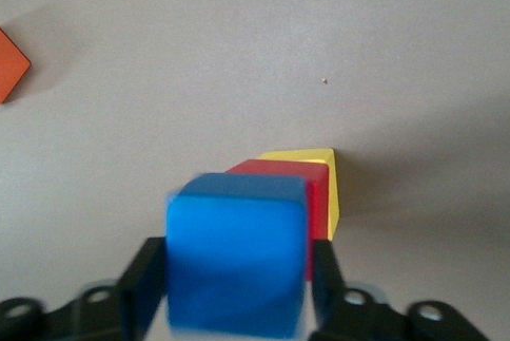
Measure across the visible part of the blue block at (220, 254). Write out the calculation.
Real size: about 4.8 cm
Edge pixels: (165, 253), (307, 258)
Size in the image = sqrt((307 - 165)^2 + (258 - 253)^2) = 142 px
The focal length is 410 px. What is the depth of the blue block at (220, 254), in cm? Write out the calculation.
Depth = focal length * real size / size in the image = 410 * 4.8 / 142 = 13.9 cm
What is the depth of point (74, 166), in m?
0.340
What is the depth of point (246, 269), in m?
0.135
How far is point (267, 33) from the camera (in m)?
0.291
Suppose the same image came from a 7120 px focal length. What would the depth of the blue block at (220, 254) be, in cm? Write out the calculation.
Depth = focal length * real size / size in the image = 7120 * 4.8 / 142 = 240.7 cm
